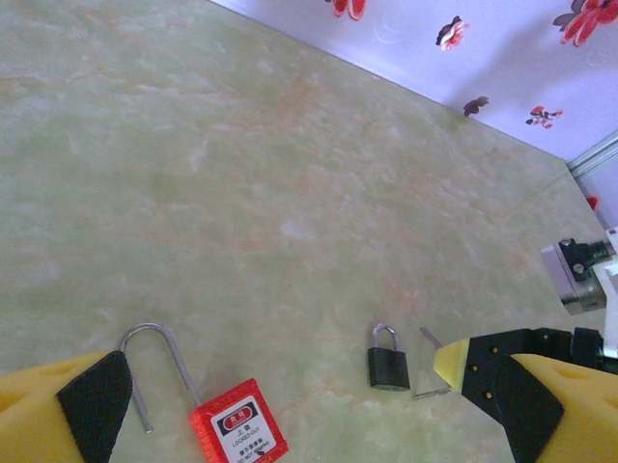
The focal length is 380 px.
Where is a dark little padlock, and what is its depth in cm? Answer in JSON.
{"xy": [387, 364], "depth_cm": 28.4}
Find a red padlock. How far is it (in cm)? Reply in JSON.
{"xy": [235, 426], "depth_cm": 20.5}
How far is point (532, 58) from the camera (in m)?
0.56
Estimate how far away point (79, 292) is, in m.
0.22
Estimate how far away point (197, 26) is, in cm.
41.3
